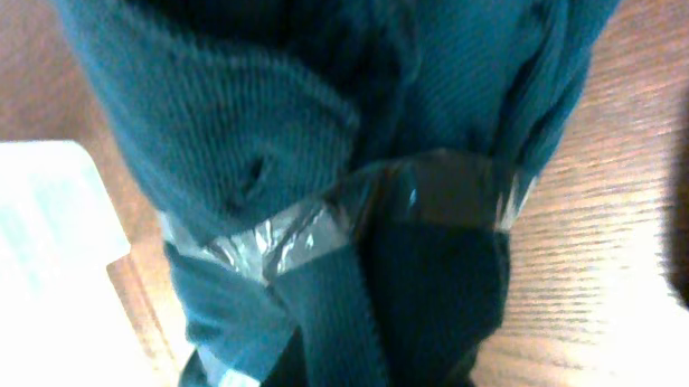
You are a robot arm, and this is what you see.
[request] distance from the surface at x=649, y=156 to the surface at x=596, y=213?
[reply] about 0.8 inches
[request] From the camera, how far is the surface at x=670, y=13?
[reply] about 3.5 inches
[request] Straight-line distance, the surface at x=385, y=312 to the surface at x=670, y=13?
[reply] about 3.9 inches
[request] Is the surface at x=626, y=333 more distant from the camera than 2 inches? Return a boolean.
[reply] true
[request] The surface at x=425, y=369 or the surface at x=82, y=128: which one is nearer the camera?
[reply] the surface at x=425, y=369
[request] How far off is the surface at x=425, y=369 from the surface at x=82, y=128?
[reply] about 8.4 inches
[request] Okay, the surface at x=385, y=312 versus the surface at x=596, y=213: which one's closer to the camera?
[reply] the surface at x=385, y=312
